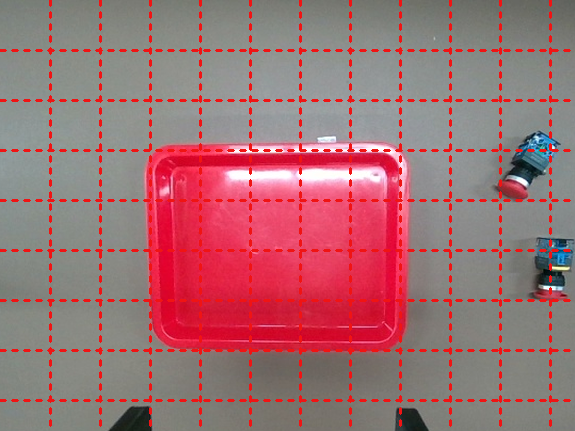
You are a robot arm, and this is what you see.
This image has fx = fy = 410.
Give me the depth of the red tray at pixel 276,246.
About 22.4 inches from the camera.

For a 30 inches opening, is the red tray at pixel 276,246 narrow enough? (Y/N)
Y

